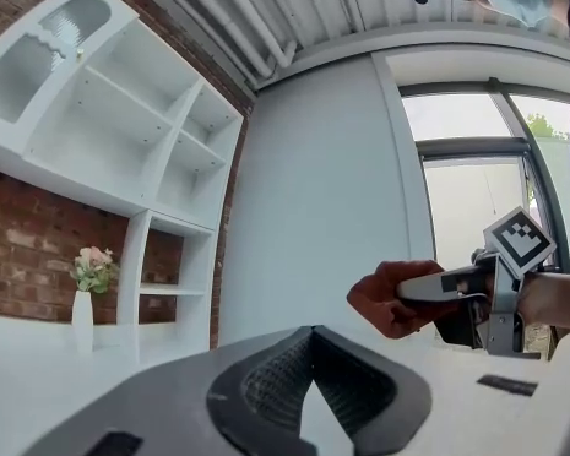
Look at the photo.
In terms of distance from the camera, by what margin does the spot at pixel (361, 115) exceed the spot at pixel (466, 249)?
A) 5 centimeters B) 11 centimeters C) 46 centimeters D) 22 centimeters
D)
In terms of distance from the camera, by what margin does the spot at pixel (215, 342) exceed the spot at pixel (340, 343)?
A) 150 centimeters B) 95 centimeters
B)
In terms of distance from the camera, by what margin does the spot at pixel (211, 103) exceed the spot at pixel (417, 159)?
A) 19 centimeters B) 32 centimeters C) 11 centimeters D) 7 centimeters
C)
